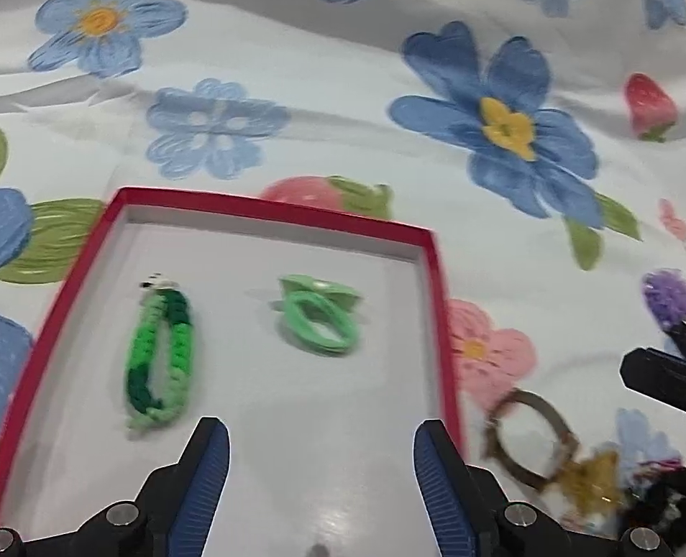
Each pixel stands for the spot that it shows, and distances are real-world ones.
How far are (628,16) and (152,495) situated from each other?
0.692 m

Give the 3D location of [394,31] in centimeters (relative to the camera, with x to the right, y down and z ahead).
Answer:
(5.5, -25.6, 40.7)

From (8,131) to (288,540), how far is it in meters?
0.352

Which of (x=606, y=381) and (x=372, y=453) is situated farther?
(x=606, y=381)

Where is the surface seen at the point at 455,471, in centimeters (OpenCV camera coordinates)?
(2.5, 4.2, 8.9)

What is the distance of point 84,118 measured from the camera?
11.61 inches

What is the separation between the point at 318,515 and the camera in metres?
0.185

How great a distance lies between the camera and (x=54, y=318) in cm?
19.6

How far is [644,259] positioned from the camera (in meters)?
0.416

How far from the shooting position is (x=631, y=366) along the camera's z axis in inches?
6.49

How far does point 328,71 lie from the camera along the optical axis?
1.281 feet

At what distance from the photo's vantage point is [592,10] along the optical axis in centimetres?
42.9

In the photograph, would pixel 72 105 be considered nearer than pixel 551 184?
Yes

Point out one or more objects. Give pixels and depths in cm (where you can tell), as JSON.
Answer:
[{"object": "light green hair tie", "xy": [316, 319]}, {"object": "brown-grey bangle", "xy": [528, 438]}, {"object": "bedspread", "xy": [270, 82], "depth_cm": 36.1}, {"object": "green braided bracelet", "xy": [158, 358]}, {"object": "red-rimmed white tray", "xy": [294, 455], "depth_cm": 20.3}]

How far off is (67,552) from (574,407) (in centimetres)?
29.3

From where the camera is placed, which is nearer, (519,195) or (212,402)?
(212,402)

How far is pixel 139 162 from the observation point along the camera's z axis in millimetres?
302

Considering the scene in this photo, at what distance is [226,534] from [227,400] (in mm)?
68
